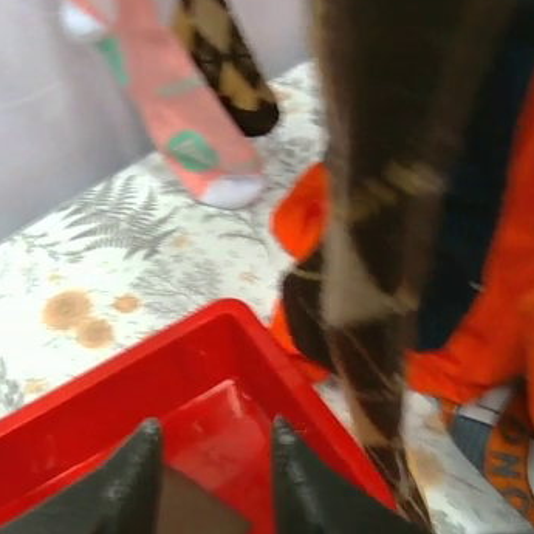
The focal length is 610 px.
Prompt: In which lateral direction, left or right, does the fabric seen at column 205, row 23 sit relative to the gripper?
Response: Pretty sure it's left.

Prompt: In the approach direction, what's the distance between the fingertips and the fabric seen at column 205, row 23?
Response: 40.6 cm in the pointing direction.

